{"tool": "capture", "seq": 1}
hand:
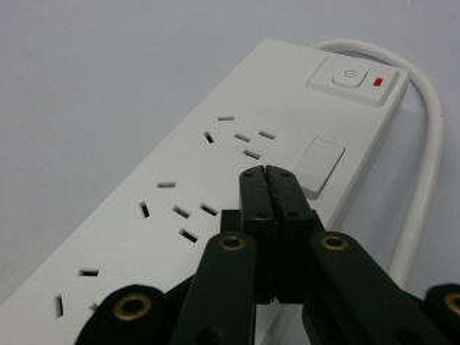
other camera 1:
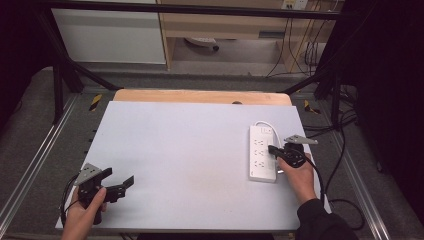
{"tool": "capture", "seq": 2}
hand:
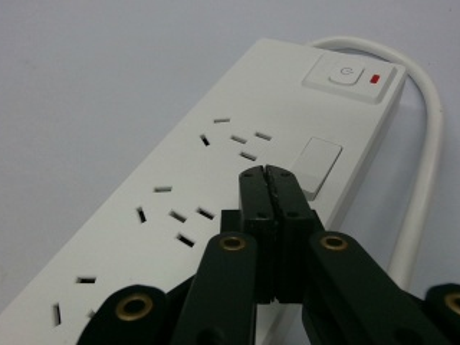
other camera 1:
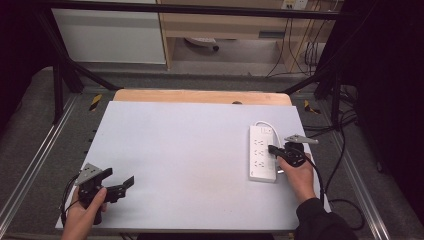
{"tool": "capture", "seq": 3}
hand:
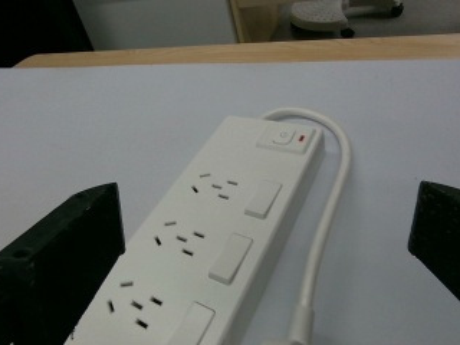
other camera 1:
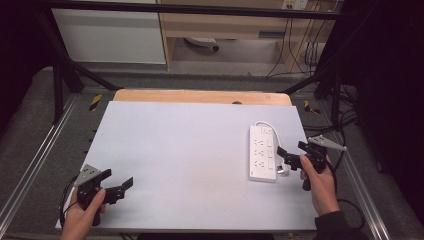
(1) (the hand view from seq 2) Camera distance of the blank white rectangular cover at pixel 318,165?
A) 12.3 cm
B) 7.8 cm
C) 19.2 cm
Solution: A) 12.3 cm
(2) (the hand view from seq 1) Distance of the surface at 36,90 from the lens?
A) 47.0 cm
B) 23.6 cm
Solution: B) 23.6 cm
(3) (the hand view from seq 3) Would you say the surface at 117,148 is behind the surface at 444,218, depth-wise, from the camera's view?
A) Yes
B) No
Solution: A) Yes
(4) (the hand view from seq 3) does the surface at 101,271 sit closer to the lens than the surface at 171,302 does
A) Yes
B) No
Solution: A) Yes
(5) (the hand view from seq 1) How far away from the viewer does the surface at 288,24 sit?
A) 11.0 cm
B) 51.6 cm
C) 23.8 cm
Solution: C) 23.8 cm
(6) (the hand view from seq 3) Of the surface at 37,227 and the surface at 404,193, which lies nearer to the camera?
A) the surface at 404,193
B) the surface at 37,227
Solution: B) the surface at 37,227
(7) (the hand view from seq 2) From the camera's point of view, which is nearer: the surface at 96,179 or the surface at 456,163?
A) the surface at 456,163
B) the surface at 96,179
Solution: A) the surface at 456,163
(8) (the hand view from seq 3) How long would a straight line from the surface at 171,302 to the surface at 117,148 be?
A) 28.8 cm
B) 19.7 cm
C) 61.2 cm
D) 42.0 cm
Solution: B) 19.7 cm
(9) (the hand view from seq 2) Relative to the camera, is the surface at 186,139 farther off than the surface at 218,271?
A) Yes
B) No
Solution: A) Yes
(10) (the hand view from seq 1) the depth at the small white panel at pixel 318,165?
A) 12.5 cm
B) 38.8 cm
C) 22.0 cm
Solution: A) 12.5 cm
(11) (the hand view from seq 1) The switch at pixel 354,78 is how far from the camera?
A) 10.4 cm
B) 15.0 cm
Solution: B) 15.0 cm
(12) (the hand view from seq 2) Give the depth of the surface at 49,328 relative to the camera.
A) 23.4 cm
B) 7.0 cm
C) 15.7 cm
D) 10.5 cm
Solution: D) 10.5 cm
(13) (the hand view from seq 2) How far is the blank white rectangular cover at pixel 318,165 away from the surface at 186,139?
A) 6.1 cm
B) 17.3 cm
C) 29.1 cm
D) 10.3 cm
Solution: A) 6.1 cm
